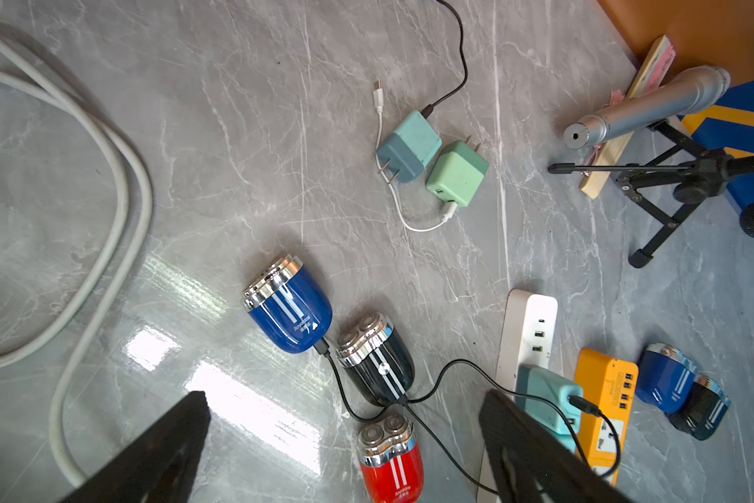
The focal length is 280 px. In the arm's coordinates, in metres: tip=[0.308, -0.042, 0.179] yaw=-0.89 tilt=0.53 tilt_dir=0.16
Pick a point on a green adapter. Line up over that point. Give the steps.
Green adapter: at (459, 171)
Going straight down, the gripper lands at: (300, 311)
Gap right in the picture ≈ 0.148 m
Gap up in the picture ≈ 0.109 m
Picture right, in the arm's axes = (cos(yaw), sin(yaw)) = (cos(-0.89), sin(-0.89)) = (0.629, -0.777)
Picture up, in the arm's axes = (-sin(yaw), cos(yaw)) = (0.777, 0.629)
Move = gap right × picture right + gap up × picture up = 0.148 × (0.629, -0.777) + 0.109 × (0.777, 0.629) = (0.178, -0.046) m
Goal = tip + move = (0.308, -0.042) + (0.178, -0.046) = (0.486, -0.088) m
Length of the move = √(0.178² + (-0.046)²) = 0.184 m
Lined up already (within 0.02 m)? 0.184 ≥ 0.02, so no
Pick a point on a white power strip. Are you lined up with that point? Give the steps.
White power strip: at (529, 321)
Going straight down, the gripper lands at: (300, 311)
Gap right in the picture ≈ 0.231 m
Gap up in the picture ≈ -0.028 m
Picture right, in the arm's axes = (cos(yaw), sin(yaw)) = (cos(-0.89), sin(-0.89)) = (0.629, -0.777)
Picture up, in the arm's axes = (-sin(yaw), cos(yaw)) = (0.777, 0.629)
Move = gap right × picture right + gap up × picture up = 0.231 × (0.629, -0.777) + (-0.028) × (0.777, 0.629) = (0.124, -0.197) m
Goal = tip + move = (0.308, -0.042) + (0.124, -0.197) = (0.432, -0.239) m
Length of the move = √(0.124² + (-0.197)²) = 0.233 m
Lined up (within 0.02 m)? 0.233 ≥ 0.02, so no
